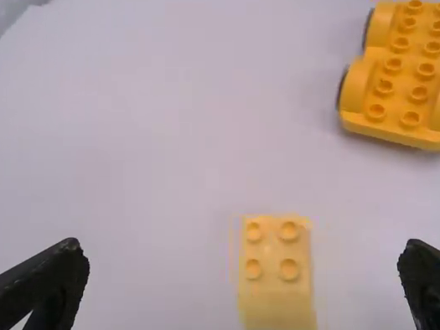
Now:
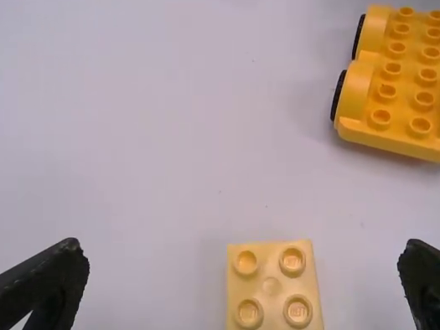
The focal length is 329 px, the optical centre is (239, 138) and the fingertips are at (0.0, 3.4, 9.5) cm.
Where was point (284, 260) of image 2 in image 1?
[282, 230]
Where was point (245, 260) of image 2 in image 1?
[253, 229]
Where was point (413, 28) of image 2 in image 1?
[419, 21]
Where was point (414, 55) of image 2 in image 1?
[416, 50]
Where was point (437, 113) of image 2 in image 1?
[430, 106]
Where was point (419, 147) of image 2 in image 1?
[410, 138]
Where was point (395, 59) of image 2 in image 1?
[398, 53]
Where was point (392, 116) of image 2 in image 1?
[387, 109]
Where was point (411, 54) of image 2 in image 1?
[414, 48]
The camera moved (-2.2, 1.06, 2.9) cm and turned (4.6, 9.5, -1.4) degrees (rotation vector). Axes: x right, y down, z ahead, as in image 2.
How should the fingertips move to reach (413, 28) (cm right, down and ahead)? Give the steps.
In image 1: (419, 21)
Lens distortion: small
With the camera's turn undone = (419, 21) rotated by (-4.6, -9.5, 1.4) degrees = (352, 60)
Shift in x = 352 − 413 = -61 px
Pixels from centre = 352 − 239 = 113 px
Depth = (focal length × move right − pixels from centre × move ahead) ÷ shift = (329 × (-2.2) − 113 × 2.9) ÷ (-61) = (-723.8 − 327.7) ÷ (-61) = -1051.5 ÷ (-61) = 17.2 cm
Right of the camera ≈ 9.2 cm
Down from the camera ≈ -5.9 cm
From the fingertips = (right, down, depth) − fingertips = (9.2, -5.9, 17.2) − (0.0, 3.4, 9.5) = (9.2, -9.3, 7.7) cm
If I closed now, would that point be between the fingertips? no
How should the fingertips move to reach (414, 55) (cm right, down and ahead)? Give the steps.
In image 1: (416, 50)
Lens distortion: small
With the camera's turn undone = (416, 50) rotated by (-4.6, -9.5, 1.4) degrees = (350, 86)
Shift in x = 350 − 414 = -64 px
Pixels from centre = 350 − 239 = 111 px
Depth = (focal length × move right − pixels from centre × move ahead) ÷ shift = (329 × (-2.2) − 111 × 2.9) ÷ (-64) = (-723.8 − 321.9) ÷ (-64) = -1045.7 ÷ (-64) = 16.3 cm
Right of the camera = (x − centre x) × depth ÷ focal length = (414 − 239) × 16.3 ÷ 329 = 8.7 cm
Down from the camera = (y − centre y) × depth ÷ focal length = (55 − 138) × 16.3 ÷ 329 = -4.1 cm
From the fingertips = (right, down, depth) − fingertips = (8.7, -4.1, 16.3) − (0.0, 3.4, 9.5) = (8.7, -7.5, 6.8) cm
If I closed now, would that point be between the fingertips? no
